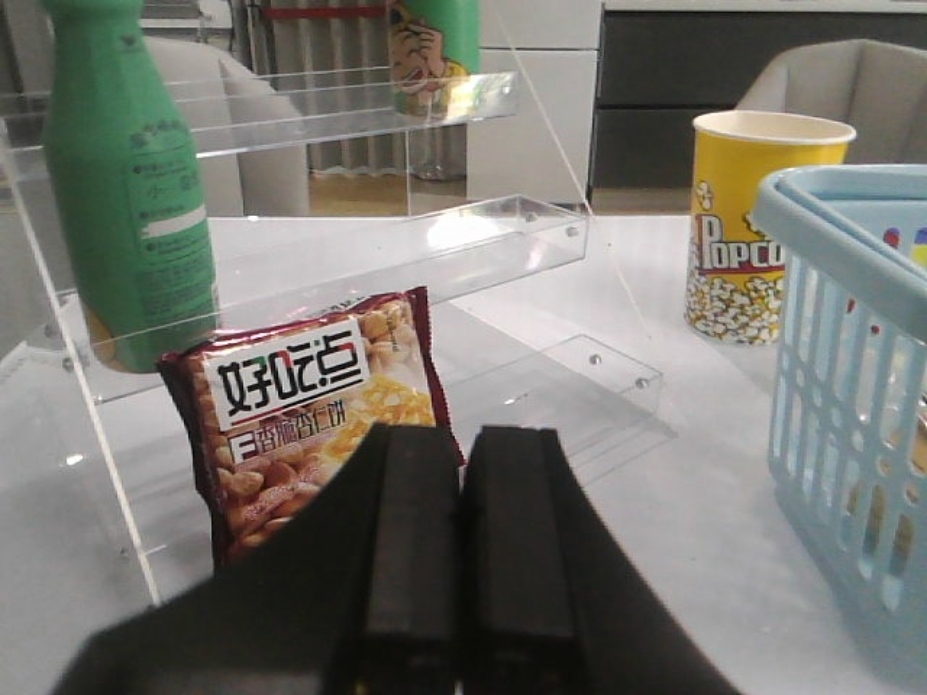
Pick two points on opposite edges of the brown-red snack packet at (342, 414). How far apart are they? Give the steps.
Actual size ≈ 13.9 cm
Edge pixels: (193, 457), (441, 386)
Apparent size = √((441 - 193)² + (457 - 386)²) = 258 px
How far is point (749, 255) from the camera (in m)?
0.574
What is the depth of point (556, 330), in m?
0.642
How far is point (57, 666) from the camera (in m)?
0.323
